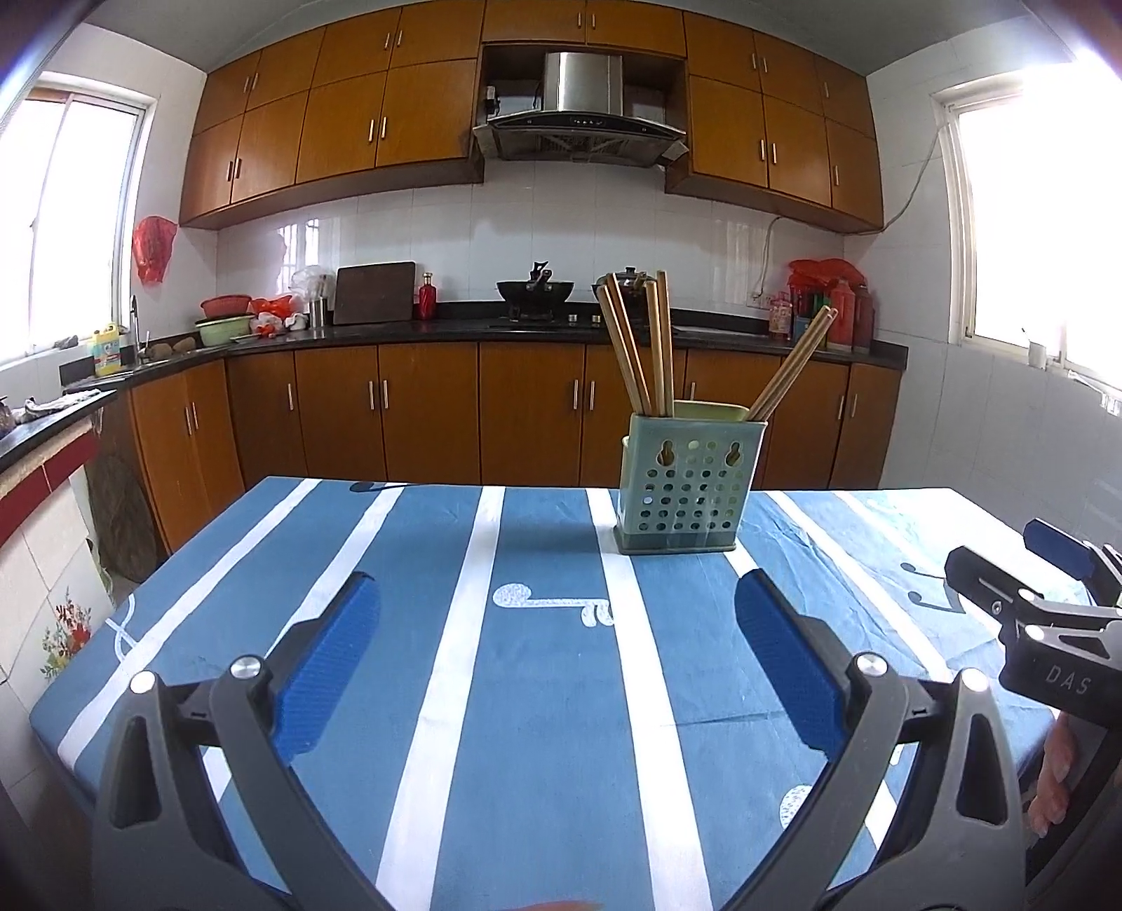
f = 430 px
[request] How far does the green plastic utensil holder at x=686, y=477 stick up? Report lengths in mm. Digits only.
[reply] 141
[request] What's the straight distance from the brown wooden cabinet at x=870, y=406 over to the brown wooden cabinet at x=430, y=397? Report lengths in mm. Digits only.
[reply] 1938
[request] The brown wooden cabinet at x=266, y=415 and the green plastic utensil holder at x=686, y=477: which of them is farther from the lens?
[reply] brown wooden cabinet
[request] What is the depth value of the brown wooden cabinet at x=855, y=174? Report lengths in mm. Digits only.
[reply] 1425
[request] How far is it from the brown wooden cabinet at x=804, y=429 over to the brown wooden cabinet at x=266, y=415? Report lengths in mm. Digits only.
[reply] 2318
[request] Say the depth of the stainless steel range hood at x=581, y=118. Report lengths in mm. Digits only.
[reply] 1293
